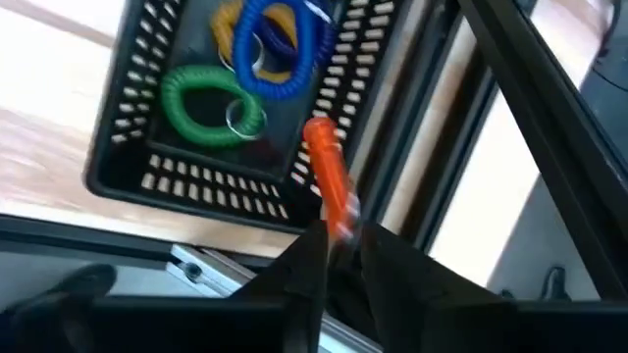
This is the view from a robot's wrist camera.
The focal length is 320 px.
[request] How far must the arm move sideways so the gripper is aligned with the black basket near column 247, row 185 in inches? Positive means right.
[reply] -1.9
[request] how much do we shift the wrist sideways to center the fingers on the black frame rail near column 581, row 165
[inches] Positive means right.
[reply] 3.5
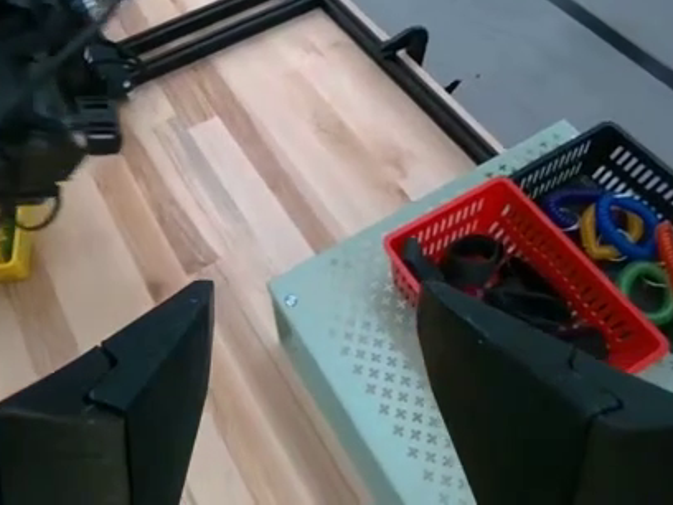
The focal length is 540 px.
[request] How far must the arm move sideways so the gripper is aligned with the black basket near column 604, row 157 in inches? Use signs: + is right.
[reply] 10.3
